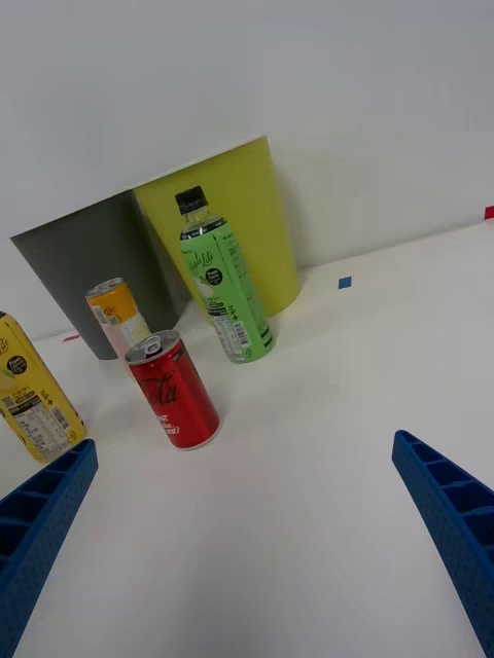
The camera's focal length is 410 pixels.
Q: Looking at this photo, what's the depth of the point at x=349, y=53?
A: 54.2 centimeters or so.
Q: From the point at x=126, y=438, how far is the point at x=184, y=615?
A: My estimate is 22.2 centimeters.
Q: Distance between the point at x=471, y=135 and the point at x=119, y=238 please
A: Around 52.5 centimeters, point to point.
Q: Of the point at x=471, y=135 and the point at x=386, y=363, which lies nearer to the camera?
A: The point at x=386, y=363 is the nearer one.
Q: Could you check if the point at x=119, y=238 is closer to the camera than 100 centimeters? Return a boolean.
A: True
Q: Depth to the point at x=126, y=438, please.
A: It's 44.0 centimeters away.
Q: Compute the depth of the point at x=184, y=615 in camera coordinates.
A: Around 24.7 centimeters.
